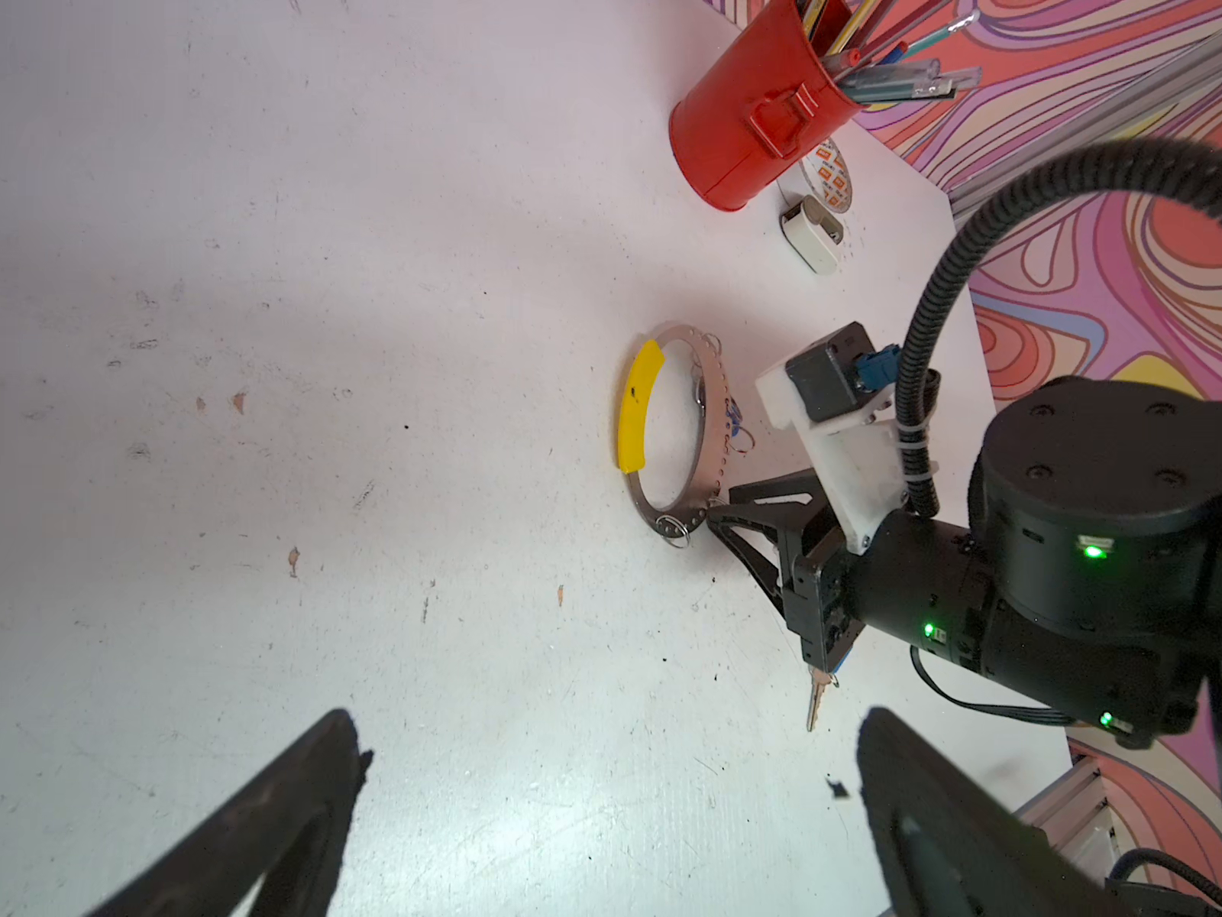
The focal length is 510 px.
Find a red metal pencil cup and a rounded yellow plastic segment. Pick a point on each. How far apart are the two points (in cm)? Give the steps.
Red metal pencil cup: pixel (764, 106), depth ≈ 34.1 cm
Rounded yellow plastic segment: pixel (652, 358), depth ≈ 32.8 cm
Offset in the image plane ≈ 17.6 cm
Depth offset = 34.1 - 32.8 = 1.3 cm
Straight-line distance = sqrt(offset in the image plane^2 + depth offset^2) = sqrt(17.6^2 + 1.3^2) = 17.6 cm
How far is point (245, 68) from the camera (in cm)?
23.5
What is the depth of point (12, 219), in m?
0.180
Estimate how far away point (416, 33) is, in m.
0.291
